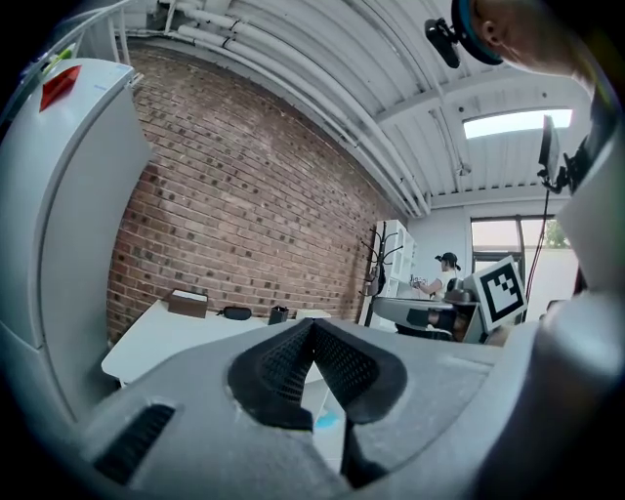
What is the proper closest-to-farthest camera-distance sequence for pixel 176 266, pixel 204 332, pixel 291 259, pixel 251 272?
pixel 204 332 → pixel 176 266 → pixel 251 272 → pixel 291 259

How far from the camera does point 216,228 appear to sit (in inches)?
30.80

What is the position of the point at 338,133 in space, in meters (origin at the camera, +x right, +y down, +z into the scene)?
(0.284, -1.249, 1.379)

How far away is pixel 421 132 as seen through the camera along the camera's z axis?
1279mm

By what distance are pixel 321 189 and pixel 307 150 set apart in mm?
380

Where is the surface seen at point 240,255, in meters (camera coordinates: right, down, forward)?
(-0.453, 0.057, 0.874)

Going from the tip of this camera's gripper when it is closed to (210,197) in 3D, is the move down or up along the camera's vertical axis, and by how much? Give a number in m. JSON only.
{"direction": "up", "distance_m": 0.344}

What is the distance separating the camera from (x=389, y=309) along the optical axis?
167mm

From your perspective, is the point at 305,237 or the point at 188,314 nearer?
the point at 188,314

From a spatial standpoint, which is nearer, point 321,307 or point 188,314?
point 188,314

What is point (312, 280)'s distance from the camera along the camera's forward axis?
1.22 m

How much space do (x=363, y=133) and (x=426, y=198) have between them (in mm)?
1932

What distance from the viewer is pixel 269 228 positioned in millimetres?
988

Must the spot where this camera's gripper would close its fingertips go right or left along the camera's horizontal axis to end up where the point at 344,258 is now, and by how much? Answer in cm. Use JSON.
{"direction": "right", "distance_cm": 31.2}

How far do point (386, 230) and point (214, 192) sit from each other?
1664 mm

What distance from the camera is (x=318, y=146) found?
49.70 inches

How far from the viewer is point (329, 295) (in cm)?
133.9

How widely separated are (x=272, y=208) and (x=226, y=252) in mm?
432

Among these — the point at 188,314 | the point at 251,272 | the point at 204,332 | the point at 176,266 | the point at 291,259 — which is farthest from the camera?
the point at 291,259

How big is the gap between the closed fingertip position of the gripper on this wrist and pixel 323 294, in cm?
125.2

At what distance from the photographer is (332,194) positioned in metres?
1.36

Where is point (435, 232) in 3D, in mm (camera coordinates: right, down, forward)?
(2169, -239, 2169)

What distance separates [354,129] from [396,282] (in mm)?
1753

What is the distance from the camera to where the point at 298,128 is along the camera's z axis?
3.669 ft

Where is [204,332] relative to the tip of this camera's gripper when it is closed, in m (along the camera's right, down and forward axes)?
(-0.491, 0.333, 0.407)

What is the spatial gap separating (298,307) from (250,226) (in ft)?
2.37

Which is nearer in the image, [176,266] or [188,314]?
[188,314]
